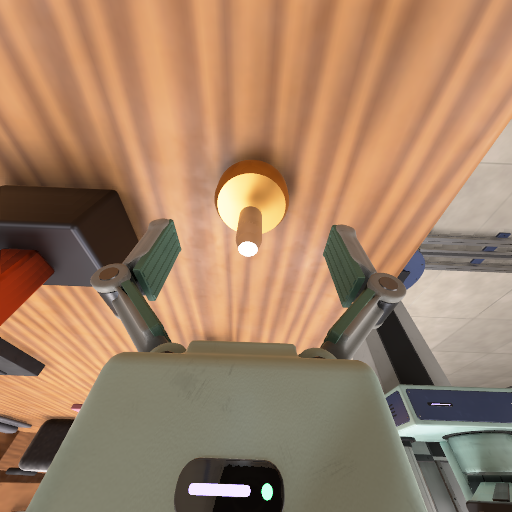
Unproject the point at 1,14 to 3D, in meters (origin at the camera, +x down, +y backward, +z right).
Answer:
(-0.160, -0.138, -0.168)

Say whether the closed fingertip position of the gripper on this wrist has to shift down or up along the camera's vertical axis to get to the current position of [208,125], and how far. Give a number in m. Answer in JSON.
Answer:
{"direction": "up", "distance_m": 0.099}

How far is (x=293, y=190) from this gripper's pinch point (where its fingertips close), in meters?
0.10

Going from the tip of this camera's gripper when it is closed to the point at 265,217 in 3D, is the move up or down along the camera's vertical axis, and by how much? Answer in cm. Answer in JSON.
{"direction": "up", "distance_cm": 2.5}

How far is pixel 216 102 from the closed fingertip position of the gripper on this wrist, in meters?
0.12

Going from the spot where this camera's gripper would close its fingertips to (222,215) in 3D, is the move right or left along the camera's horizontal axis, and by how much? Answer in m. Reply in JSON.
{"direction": "left", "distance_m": 0.030}

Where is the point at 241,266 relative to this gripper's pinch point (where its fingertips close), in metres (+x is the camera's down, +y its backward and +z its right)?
(0.027, -0.154, -0.018)

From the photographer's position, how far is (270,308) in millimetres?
356

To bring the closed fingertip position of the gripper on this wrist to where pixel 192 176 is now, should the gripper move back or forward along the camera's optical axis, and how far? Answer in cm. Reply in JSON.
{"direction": "forward", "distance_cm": 7.2}

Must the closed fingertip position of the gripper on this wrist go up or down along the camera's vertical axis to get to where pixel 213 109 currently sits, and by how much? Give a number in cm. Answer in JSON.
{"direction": "up", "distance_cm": 10.7}

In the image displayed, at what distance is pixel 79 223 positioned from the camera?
0.17 meters

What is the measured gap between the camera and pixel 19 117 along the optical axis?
177 millimetres

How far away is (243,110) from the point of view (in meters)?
0.17

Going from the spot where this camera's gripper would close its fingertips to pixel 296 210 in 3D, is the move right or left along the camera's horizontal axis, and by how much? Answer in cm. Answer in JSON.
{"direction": "right", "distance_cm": 4.7}

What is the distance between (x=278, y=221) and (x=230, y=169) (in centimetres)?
6.5

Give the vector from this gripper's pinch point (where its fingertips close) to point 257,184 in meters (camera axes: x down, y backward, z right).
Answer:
(-0.050, -0.046, 0.004)

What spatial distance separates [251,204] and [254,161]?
0.04 meters

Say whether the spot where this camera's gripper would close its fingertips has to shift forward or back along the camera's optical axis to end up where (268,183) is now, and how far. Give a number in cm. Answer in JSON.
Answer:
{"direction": "forward", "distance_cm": 4.5}

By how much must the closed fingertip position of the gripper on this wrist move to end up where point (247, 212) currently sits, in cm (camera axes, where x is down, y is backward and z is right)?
(-2.3, -3.5, -0.5)

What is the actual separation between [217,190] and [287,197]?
2.54 inches
